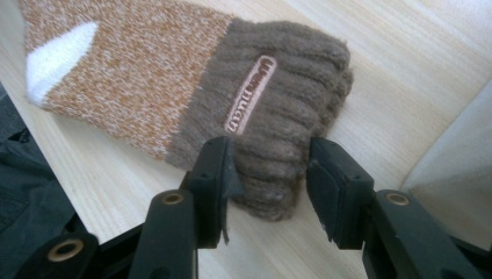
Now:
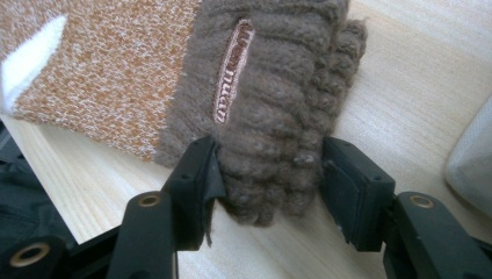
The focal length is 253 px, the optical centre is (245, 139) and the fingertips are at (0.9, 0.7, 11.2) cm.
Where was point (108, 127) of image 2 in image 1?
[128, 126]
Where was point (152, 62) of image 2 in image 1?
[173, 74]
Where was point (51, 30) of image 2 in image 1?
[82, 34]
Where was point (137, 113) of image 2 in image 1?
[154, 117]
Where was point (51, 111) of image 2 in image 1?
[79, 107]
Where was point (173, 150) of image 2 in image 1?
[182, 152]
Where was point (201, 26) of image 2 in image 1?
[225, 52]
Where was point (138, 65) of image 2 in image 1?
[160, 76]
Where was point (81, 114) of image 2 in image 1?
[105, 113]
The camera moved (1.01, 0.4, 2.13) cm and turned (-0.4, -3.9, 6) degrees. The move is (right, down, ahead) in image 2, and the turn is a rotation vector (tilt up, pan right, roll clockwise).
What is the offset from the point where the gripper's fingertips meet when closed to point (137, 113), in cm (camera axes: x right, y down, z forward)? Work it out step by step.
Same point in image 1: (154, 117)
Lens distortion: small
Without the rotation = (154, 117) rotated by (0.4, 3.9, -6) degrees = (171, 124)
Disparity in x = 171 - 137 = 34 px
Pixels from centre = 171 - 245 = -74 px
Depth = (focal length * move right - pixels from centre * move ahead) / disparity = (253 * 1.01 - (-74) * 2.13) / 34 = (255.53 - (-157.62)) / 34 = 413.15 / 34 = 12.2 cm
Right of the camera = (x - centre x) * depth / focal length = (137 - 245) * 12.2 / 253 = -5.2 cm
Down from the camera = (y - centre y) * depth / focal length = (113 - 139) * 12.2 / 253 = -1.3 cm
Offset = (right, down, depth) - fingertips = (-5.2, -1.3, 12.2) - (0.9, 0.7, 11.2) = (-6.1, -2.0, 1.0) cm
Between the fingers? no
